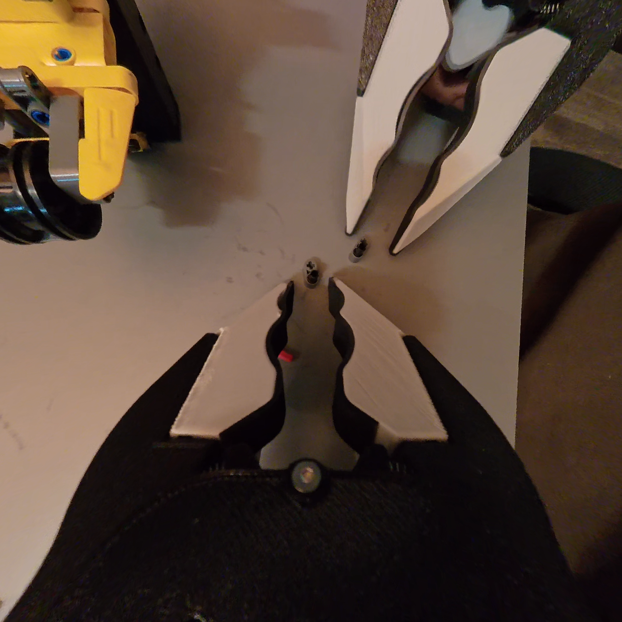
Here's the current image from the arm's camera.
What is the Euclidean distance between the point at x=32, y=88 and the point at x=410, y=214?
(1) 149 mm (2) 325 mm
1
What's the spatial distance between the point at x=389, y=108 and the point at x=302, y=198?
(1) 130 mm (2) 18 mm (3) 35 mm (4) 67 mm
4
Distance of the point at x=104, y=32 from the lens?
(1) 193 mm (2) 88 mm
2
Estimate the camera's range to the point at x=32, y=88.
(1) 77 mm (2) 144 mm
1
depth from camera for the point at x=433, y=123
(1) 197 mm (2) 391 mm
1
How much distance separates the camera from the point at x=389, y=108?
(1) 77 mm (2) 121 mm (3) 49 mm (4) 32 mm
2
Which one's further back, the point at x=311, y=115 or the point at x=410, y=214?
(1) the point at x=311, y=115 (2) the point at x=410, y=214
1
